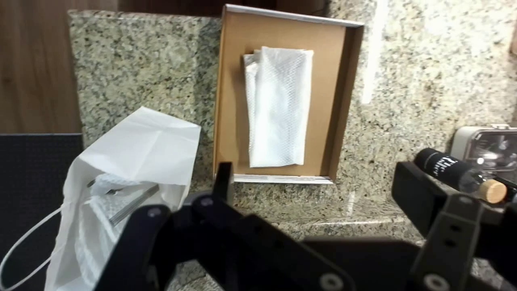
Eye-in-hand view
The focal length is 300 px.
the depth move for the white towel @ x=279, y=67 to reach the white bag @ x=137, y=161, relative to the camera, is closer
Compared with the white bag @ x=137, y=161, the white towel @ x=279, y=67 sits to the right in the photo.
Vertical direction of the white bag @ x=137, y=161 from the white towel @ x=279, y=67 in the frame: down
